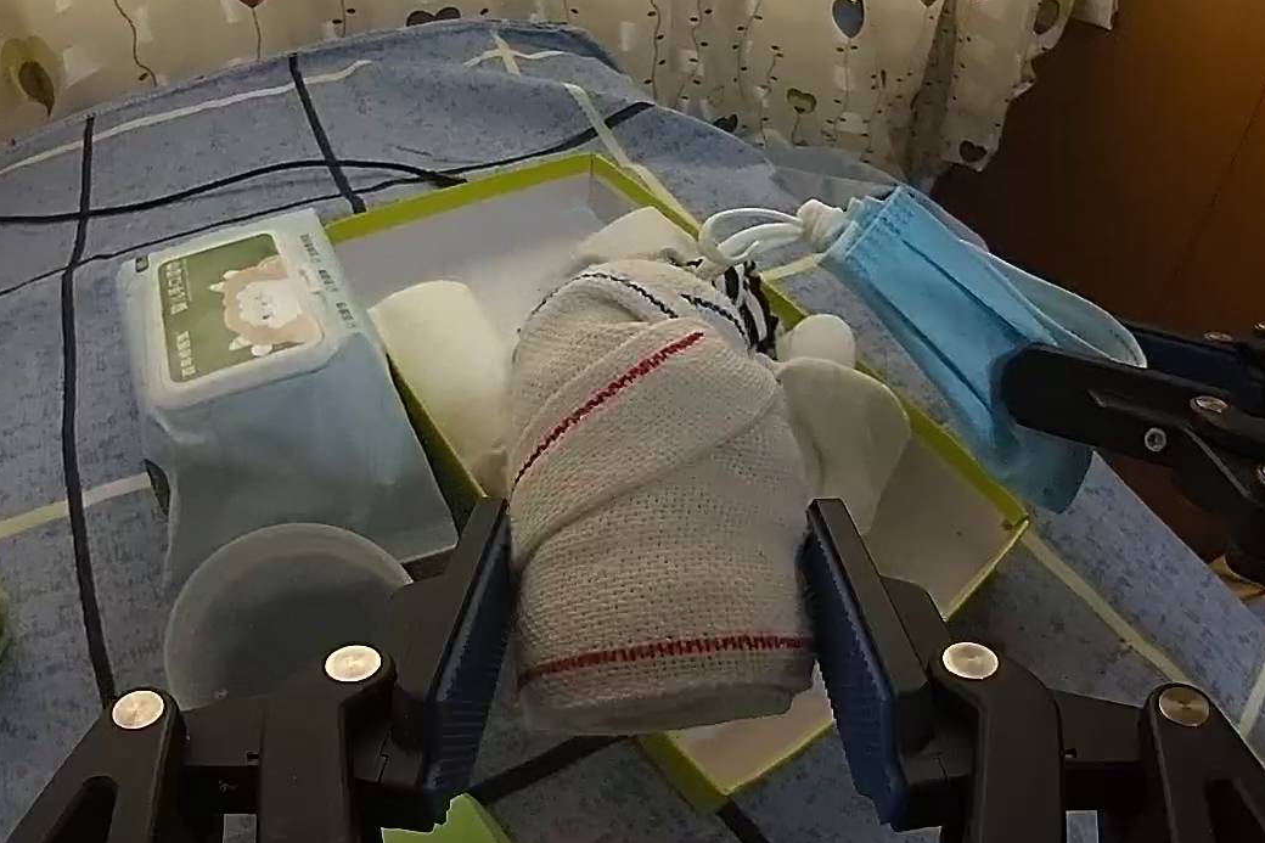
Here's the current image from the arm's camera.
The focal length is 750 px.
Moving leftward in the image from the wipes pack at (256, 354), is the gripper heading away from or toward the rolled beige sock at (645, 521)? away from
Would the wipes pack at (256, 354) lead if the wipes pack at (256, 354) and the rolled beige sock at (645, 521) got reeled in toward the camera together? no
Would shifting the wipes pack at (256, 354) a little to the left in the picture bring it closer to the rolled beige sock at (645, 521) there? no
